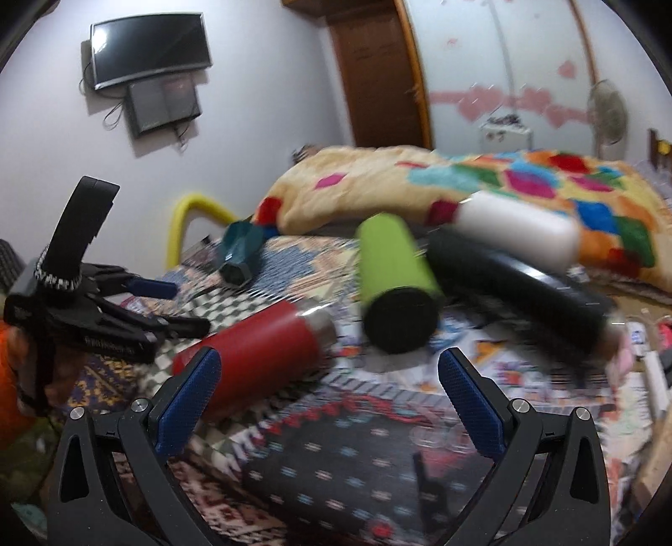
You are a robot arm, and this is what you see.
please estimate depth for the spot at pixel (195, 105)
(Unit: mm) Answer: 1018 mm or so.
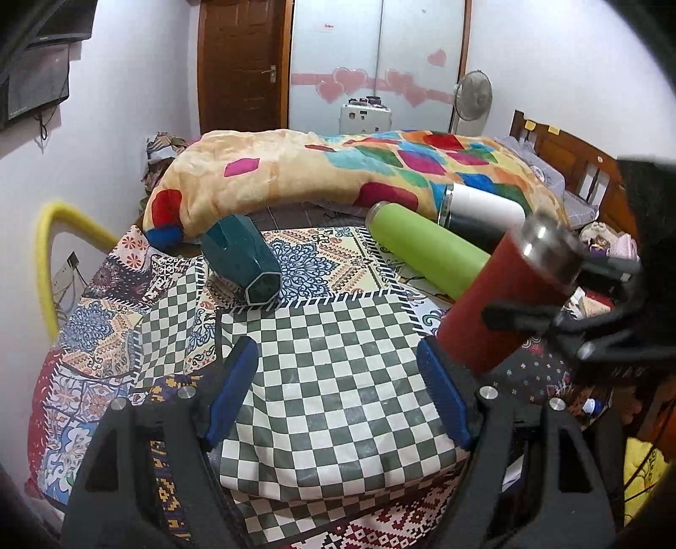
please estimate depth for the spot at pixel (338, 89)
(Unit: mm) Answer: 1720 mm or so.
